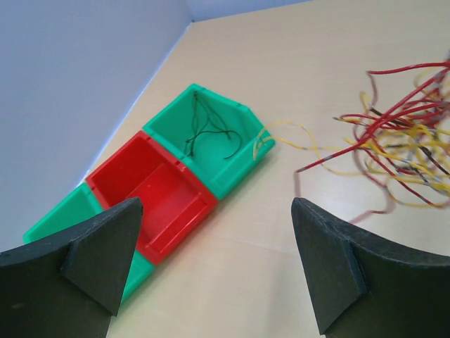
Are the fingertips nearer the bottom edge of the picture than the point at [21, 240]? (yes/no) no
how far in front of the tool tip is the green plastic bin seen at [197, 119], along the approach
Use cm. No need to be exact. 30 cm
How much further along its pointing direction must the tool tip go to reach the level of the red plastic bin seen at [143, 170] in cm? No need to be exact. 22 cm
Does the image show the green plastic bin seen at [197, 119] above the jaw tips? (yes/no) yes
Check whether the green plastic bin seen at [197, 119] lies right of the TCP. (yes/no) no
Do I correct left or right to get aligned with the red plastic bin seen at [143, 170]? left
